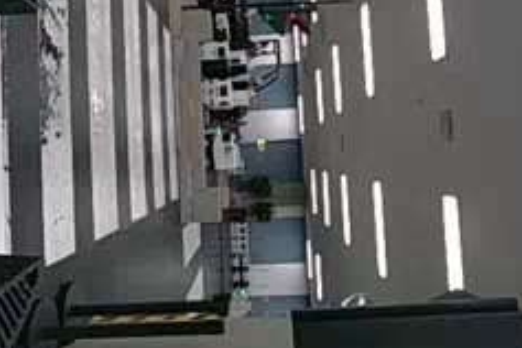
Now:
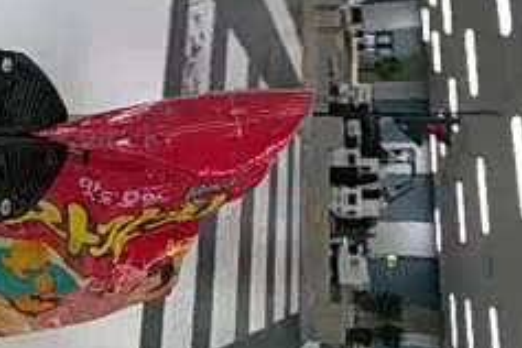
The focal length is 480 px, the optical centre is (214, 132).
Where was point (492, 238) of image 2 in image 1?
[344, 116]
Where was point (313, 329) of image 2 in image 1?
[193, 212]
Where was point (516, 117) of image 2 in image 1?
[365, 5]
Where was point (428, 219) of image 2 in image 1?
[292, 105]
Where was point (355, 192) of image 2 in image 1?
[226, 84]
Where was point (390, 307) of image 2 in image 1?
[262, 186]
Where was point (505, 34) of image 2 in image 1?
out of view
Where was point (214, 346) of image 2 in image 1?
[99, 235]
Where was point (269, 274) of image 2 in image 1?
[148, 165]
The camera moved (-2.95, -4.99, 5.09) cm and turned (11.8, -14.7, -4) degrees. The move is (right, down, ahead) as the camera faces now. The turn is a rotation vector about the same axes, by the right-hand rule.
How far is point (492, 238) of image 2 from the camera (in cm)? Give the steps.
Match in image 1: (344, 116)
Lens distortion: small
With the camera's turn undone = (344, 116) rotated by (-11.8, 14.7, 4) degrees = (491, 235)
Disparity in y = 235 - 238 = -3 px, too small to triangulate
Depth ≈ 736.2 cm
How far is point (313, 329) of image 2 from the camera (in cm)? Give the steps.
Match in image 1: (193, 212)
Lens distortion: small
With the camera's turn undone = (193, 212) rotated by (-11.8, 14.7, 4) degrees = (311, 325)
Disparity in y = 325 - 329 = -4 px, too small to triangulate
Depth ≈ 620.6 cm
